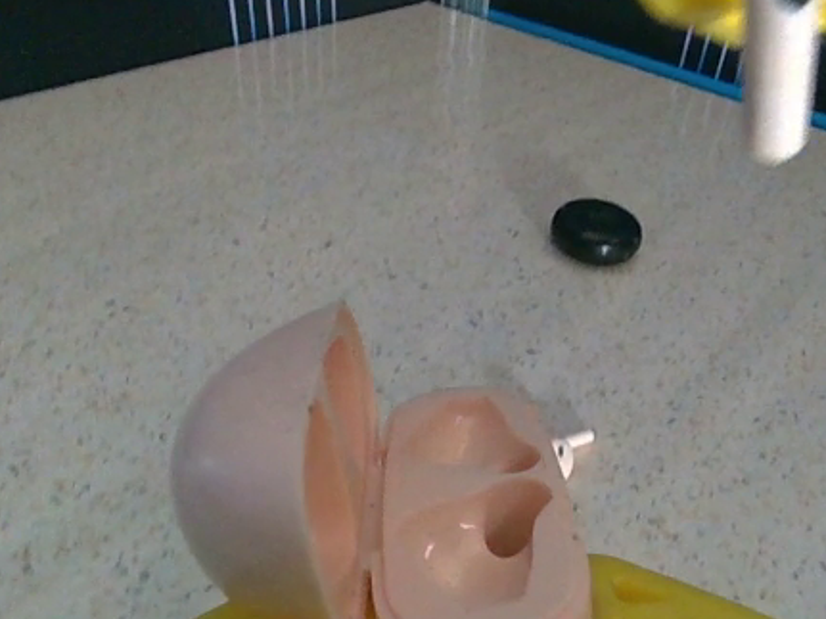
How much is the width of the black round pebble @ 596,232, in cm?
4.9 centimetres
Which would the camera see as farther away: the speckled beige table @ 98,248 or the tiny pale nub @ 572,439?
The speckled beige table
